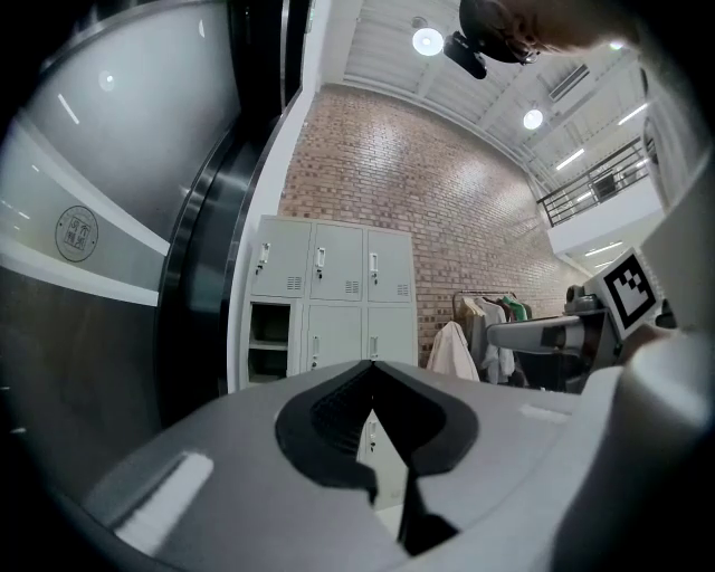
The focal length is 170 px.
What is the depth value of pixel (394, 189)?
152 cm.
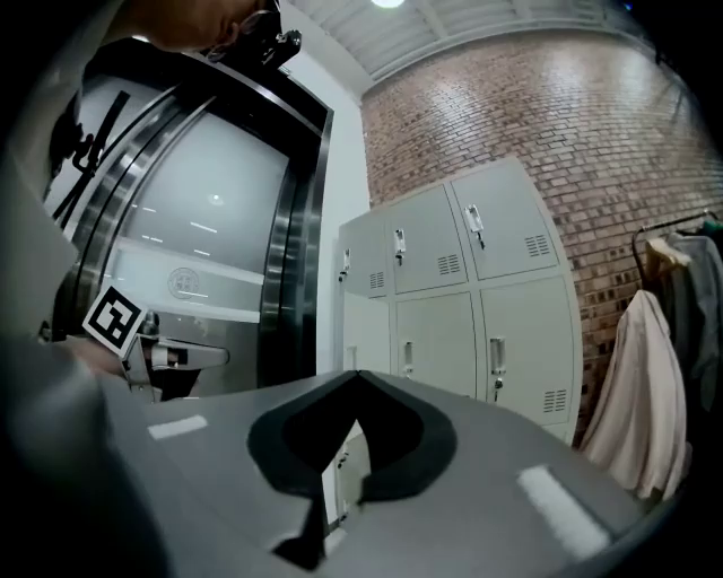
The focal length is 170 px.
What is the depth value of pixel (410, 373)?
50 cm.
